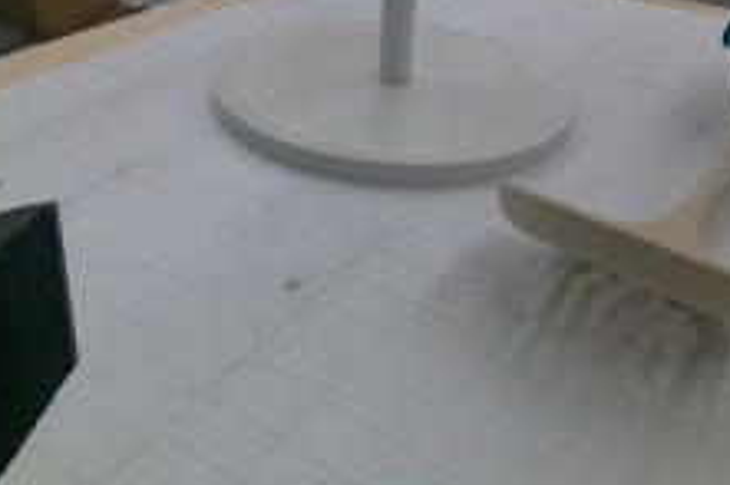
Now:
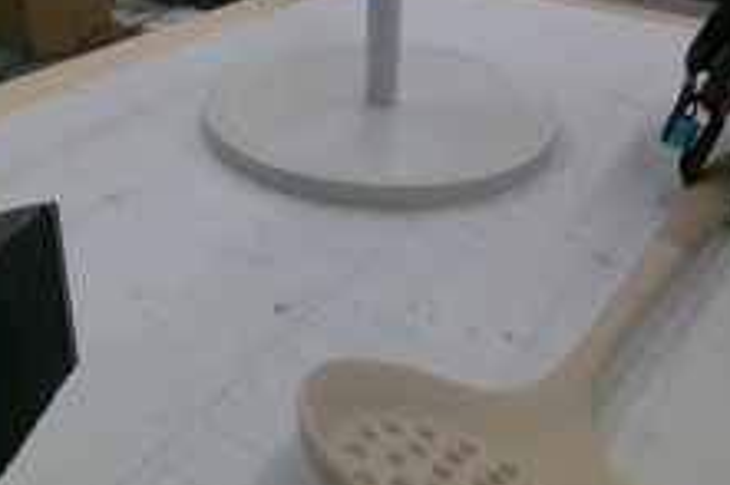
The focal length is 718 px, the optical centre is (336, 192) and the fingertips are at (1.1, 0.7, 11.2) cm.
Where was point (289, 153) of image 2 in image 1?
[300, 129]
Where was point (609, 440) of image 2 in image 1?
[626, 423]
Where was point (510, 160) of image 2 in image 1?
[526, 140]
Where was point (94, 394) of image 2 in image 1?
[99, 367]
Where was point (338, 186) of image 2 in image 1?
[350, 163]
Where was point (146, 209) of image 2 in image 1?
[155, 182]
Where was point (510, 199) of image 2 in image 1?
[526, 179]
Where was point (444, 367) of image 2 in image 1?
[459, 347]
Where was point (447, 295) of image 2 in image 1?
[462, 274]
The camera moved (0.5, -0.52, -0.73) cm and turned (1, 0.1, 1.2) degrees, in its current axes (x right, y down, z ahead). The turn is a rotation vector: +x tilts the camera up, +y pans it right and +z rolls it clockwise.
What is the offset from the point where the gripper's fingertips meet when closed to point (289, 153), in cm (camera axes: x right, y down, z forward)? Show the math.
Same point in image 1: (300, 129)
Lens distortion: small
Without the rotation = (300, 129) rotated by (-1, -0.1, -1.2) degrees = (298, 142)
Shift in y = 142 − 153 = -11 px
Pixels from centre = 142 − 192 = -50 px
Depth = (focal length × move down − pixels from centre × move ahead) ÷ shift = (718 × (-0.52) − (-50) × (-0.73)) ÷ (-11) = (-373.36 − 36.5) ÷ (-11) = -409.86 ÷ (-11) = 37.3 cm
Right of the camera = (x − centre x) × depth ÷ focal length = (289 − 336) × 37.3 ÷ 718 = -2.4 cm
Down from the camera = (y − centre y) × depth ÷ focal length = (153 − 192) × 37.3 ÷ 718 = -2.0 cm
From the fingertips = (right, down, depth) − fingertips = (-2.4, -2.0, 37.3) − (1.1, 0.7, 11.2) = (-3.5, -2.7, 26.1) cm
Between the fingers? no
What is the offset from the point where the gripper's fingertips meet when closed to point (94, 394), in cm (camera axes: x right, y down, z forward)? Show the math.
Same point in image 1: (99, 367)
Lens distortion: small
Without the rotation = (99, 367) rotated by (-1, -0.1, -1.2) degrees = (100, 385)
Shift in y = 385 − 394 = -9 px, too small to triangulate
Depth ≈ 23.9 cm
Right of the camera = (x − centre x) × depth ÷ focal length = (94 − 336) × 23.9 ÷ 718 = -8.1 cm
Down from the camera = (y − centre y) × depth ÷ focal length = (394 − 192) × 23.9 ÷ 718 = 6.7 cm
From the fingertips = (right, down, depth) − fingertips = (-8.1, 6.7, 23.9) − (1.1, 0.7, 11.2) = (-9.2, 6.0, 12.7) cm
Between the fingers? no
